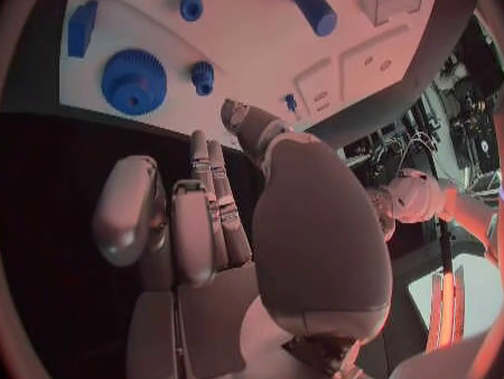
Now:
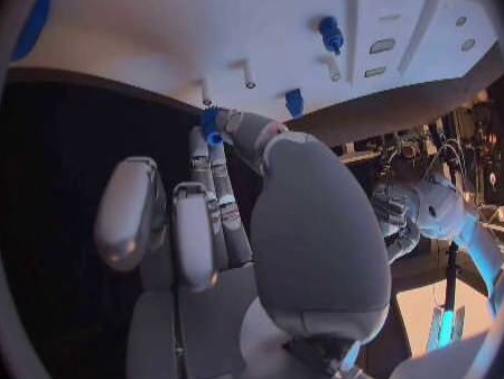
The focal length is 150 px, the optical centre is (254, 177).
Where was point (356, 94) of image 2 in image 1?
[320, 120]
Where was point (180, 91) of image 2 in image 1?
[214, 138]
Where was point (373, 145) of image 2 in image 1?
[362, 148]
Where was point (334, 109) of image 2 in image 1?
[308, 132]
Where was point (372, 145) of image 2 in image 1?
[360, 149]
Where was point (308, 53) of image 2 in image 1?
[282, 109]
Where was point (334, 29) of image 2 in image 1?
[291, 99]
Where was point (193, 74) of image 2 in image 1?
[223, 129]
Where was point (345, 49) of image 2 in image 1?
[302, 102]
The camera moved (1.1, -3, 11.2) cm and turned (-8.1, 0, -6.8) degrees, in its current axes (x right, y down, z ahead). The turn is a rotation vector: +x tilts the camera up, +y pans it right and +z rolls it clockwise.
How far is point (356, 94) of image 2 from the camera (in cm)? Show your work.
Match in image 1: (320, 120)
Lens distortion: too large to triangulate
Depth: about 17.2 cm
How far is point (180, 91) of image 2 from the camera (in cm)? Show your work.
Match in image 1: (214, 138)
Lens distortion: too large to triangulate
Depth: about 12.5 cm
